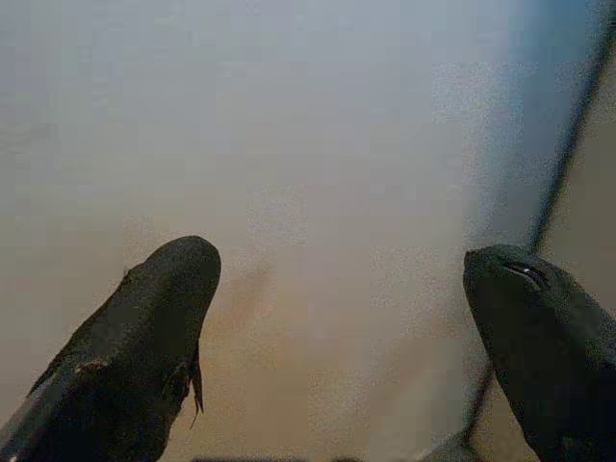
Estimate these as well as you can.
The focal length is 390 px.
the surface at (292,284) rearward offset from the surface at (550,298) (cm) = 23
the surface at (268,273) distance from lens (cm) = 28
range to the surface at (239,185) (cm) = 23
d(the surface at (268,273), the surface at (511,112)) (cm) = 23
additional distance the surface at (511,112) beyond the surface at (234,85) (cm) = 12
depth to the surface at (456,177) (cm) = 33
